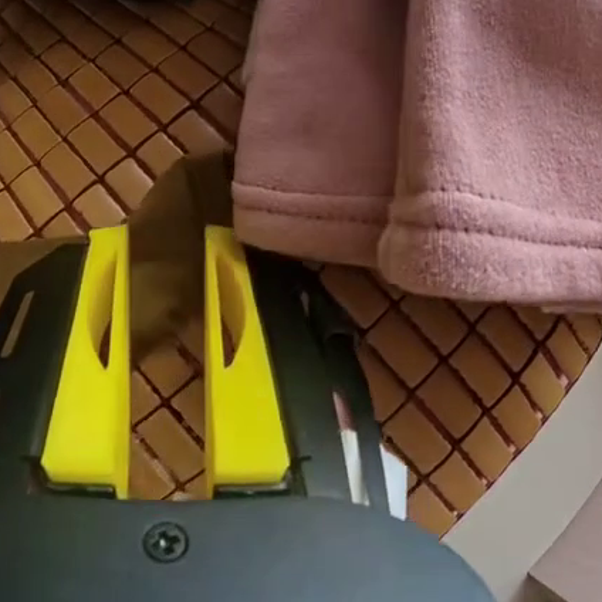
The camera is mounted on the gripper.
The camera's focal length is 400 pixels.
What distance separates the surface at (398, 351) from the camera?
(A) 9.4 cm
(B) 18.4 cm
B

What is the depth value of the surface at (385, 345)?
(A) 71.5 cm
(B) 36.2 cm
(C) 18.4 cm
C

dist the surface at (385, 345) to the surface at (479, 416)?
(A) 5.9 cm
(B) 12.0 cm
A

Work out how far the surface at (460, 351) is from the camera's viewpoint.
(A) 18.7 cm
(B) 6.2 cm
(C) 10.8 cm
(D) 32.4 cm
A

does the camera sit more than 4 cm from the surface at (293, 108)
(A) Yes
(B) No
A

between the surface at (327, 171) and the surface at (479, 416) which is further from camera
(A) the surface at (479, 416)
(B) the surface at (327, 171)
A

